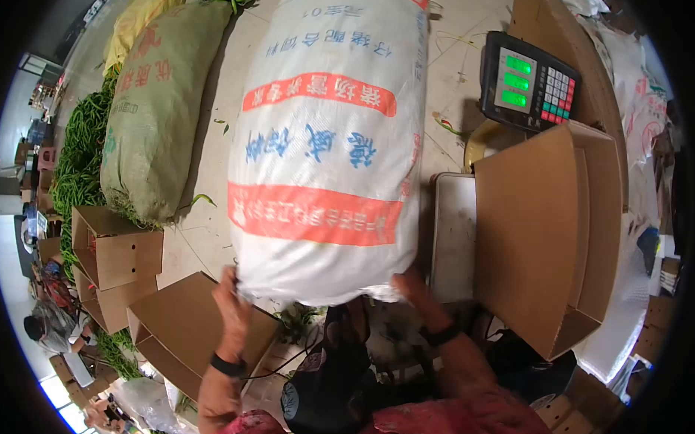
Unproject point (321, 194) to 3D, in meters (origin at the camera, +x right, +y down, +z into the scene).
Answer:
(-0.037, -0.031, 0.319)

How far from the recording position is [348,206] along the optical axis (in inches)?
13.38

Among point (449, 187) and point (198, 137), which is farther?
point (198, 137)

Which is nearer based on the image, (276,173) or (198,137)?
(276,173)

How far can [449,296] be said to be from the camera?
0.52 m

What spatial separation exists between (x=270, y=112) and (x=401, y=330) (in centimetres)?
66.4

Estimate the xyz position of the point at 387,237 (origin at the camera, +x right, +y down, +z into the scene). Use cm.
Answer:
(7.0, 3.5, 39.7)

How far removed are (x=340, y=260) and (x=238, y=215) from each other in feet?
0.67

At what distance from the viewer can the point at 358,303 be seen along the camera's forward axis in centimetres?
58.3

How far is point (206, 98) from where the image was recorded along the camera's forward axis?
2.063ft

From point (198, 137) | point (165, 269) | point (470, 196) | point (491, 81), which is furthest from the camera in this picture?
point (165, 269)

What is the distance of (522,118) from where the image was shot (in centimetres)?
28.3

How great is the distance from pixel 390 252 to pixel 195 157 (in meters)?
0.69

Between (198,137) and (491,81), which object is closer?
(491,81)

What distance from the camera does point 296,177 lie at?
31.3 centimetres

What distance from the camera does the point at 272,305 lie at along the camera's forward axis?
2.154ft

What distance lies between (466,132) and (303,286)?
611mm

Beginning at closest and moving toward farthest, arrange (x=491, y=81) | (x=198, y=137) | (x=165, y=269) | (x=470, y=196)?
(x=491, y=81)
(x=470, y=196)
(x=198, y=137)
(x=165, y=269)

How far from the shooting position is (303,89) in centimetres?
30.4

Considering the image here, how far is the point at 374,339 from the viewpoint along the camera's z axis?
648 millimetres

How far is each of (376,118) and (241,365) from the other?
49.0cm

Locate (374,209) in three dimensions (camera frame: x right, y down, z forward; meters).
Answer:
(0.043, -0.013, 0.364)

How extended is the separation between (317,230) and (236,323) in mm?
215
